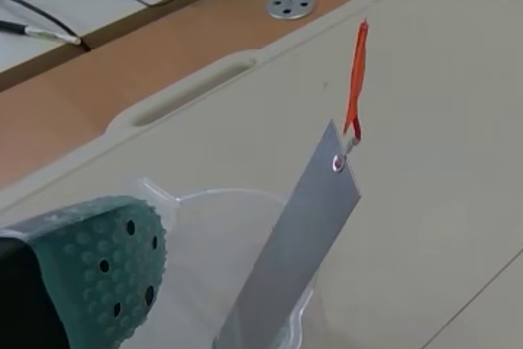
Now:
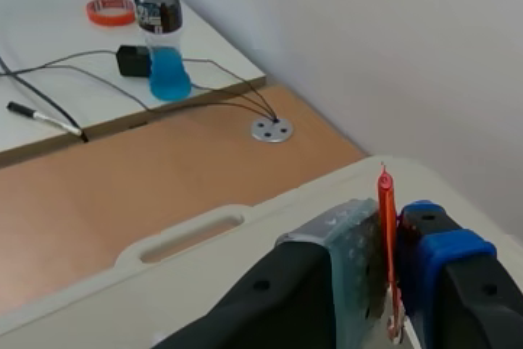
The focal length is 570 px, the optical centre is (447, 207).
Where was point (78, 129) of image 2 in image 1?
[76, 37]
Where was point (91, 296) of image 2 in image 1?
[74, 170]
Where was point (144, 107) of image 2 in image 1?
[144, 5]
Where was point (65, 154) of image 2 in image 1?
[67, 66]
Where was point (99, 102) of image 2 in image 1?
[94, 6]
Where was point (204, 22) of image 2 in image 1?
out of view
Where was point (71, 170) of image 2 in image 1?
[76, 81]
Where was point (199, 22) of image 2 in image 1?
out of view
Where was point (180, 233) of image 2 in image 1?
[178, 89]
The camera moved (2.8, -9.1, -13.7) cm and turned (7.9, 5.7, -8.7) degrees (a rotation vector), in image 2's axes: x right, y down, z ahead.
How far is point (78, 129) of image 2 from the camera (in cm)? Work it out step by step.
In image 1: (76, 37)
Lens distortion: too large to triangulate
Depth ≈ 91.0 cm
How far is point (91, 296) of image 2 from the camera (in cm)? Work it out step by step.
In image 1: (74, 170)
Lens distortion: too large to triangulate
Depth ≈ 48.1 cm
